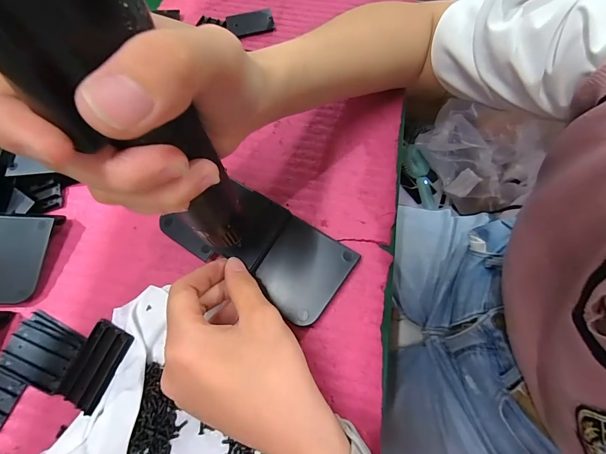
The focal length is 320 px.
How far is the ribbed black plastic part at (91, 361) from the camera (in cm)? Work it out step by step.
Opposite edges: (116, 326), (72, 404)
True size ≈ 6.8 cm
Size in the image = √((116 − 72)² + (404 − 326)²) = 90 px
Depth = focal length × true size ÷ size in the image = 320 × 6.8 ÷ 90 = 24.2 cm
